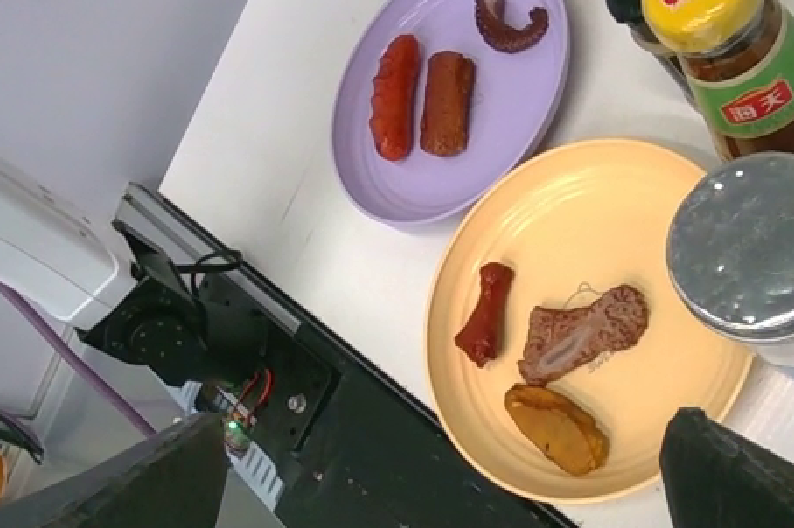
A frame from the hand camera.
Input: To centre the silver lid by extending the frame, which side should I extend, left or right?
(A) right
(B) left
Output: A
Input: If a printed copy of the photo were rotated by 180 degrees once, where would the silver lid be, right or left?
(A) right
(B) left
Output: B
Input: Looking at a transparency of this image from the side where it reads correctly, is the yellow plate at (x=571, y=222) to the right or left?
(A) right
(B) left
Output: A
